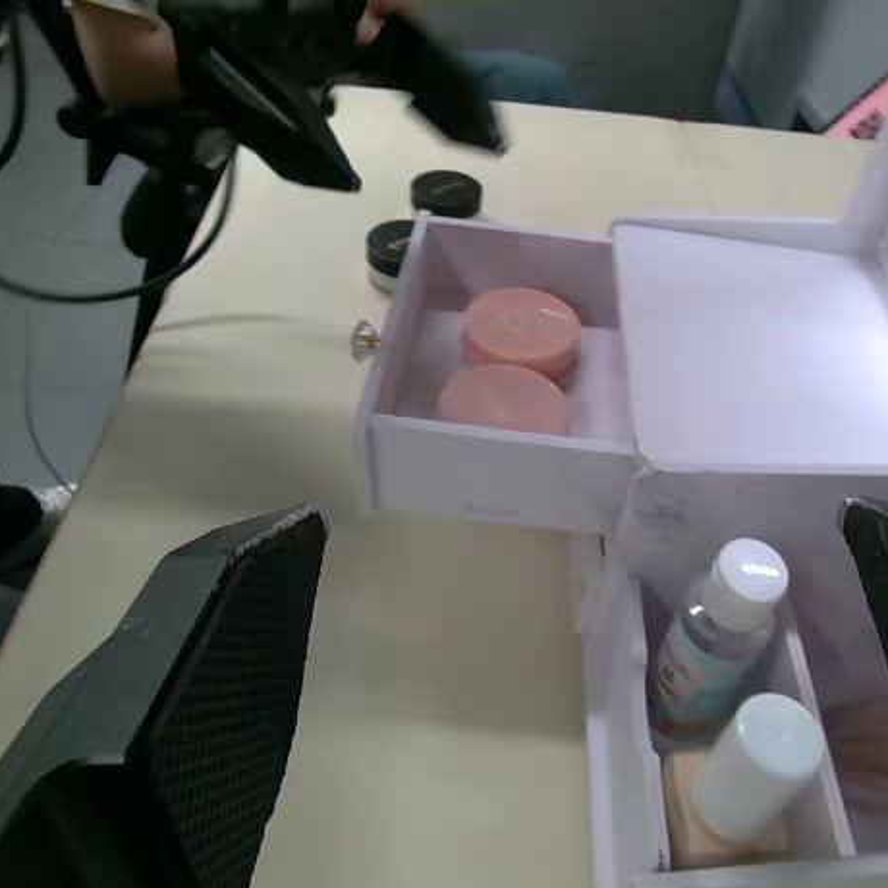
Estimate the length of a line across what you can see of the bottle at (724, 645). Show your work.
True size: about 2.8 cm
Opposite edges: (674, 618), (754, 662)
Size in pixels = sqrt((754 - 674)^2 + (662 - 618)^2) = 91 px
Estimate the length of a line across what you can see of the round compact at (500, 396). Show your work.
True size: about 4.9 cm
Opposite edges: (443, 390), (568, 404)
Size in pixels = sqrt((568 - 443)^2 + (404 - 390)^2) = 126 px
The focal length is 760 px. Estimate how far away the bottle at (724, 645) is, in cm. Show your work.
Distance = focal length * true size / size in pixels = 760 * 2.8 / 91 = 23.4 cm
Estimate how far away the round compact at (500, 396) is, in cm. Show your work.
Distance = focal length * true size / size in pixels = 760 * 4.9 / 126 = 29.6 cm
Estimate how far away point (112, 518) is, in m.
0.343
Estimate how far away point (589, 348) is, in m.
0.349
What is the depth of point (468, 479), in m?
0.271
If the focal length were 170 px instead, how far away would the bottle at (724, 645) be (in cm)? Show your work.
Distance = focal length * true size / size in pixels = 170 * 2.8 / 91 = 5.2 cm
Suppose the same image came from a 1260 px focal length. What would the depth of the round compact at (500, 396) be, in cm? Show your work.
Distance = focal length * true size / size in pixels = 1260 * 4.9 / 126 = 49.0 cm
